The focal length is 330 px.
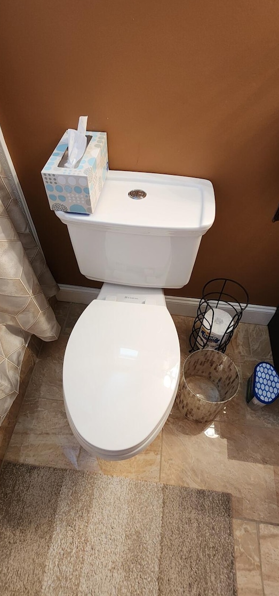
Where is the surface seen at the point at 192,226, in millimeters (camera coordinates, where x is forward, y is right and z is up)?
(879, 141, 194)

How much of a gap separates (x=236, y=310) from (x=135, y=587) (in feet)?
3.11

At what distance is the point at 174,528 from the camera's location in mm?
1089

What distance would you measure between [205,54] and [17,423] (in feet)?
4.32

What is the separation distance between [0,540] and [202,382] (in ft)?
2.80

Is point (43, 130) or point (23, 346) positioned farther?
point (23, 346)

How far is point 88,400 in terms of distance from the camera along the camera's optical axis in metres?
0.88

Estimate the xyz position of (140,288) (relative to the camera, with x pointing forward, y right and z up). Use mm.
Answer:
(1152, 3, 34)

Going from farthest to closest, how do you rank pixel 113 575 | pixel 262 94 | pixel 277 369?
pixel 277 369 → pixel 113 575 → pixel 262 94

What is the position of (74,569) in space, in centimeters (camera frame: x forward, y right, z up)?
(103, -19, -81)

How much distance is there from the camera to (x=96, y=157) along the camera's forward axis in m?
0.82

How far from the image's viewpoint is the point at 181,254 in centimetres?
99

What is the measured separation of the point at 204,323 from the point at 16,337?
2.30 feet

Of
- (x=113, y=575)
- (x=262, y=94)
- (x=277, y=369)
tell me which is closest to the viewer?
(x=262, y=94)

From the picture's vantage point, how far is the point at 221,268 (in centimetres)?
129

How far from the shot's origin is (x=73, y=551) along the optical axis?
1.05 m

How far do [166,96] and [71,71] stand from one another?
24cm

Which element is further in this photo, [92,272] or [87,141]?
[92,272]

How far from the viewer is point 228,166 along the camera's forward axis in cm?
95

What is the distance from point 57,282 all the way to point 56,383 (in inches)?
17.3

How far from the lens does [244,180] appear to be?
979mm

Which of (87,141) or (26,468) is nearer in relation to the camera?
(87,141)

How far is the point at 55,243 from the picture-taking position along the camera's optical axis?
1291 millimetres
